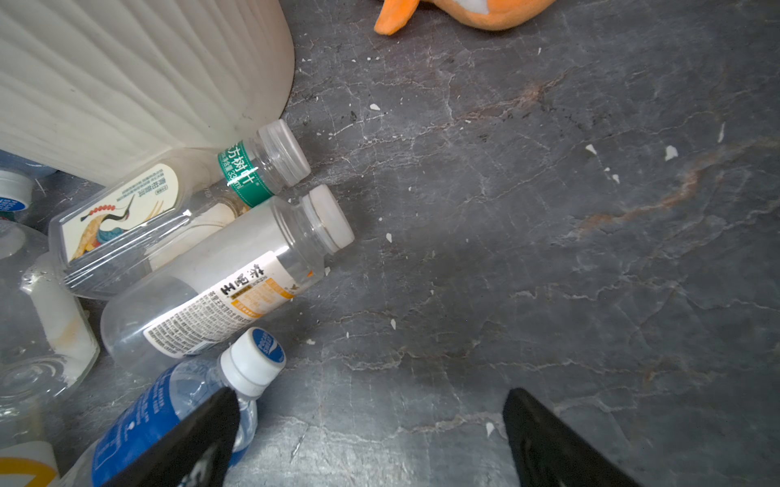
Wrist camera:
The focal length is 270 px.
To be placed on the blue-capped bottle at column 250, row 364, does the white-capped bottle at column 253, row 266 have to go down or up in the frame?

down

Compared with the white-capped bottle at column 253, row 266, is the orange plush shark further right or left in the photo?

right

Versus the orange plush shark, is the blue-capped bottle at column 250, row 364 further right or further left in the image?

left

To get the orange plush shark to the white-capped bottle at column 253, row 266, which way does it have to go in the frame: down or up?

down

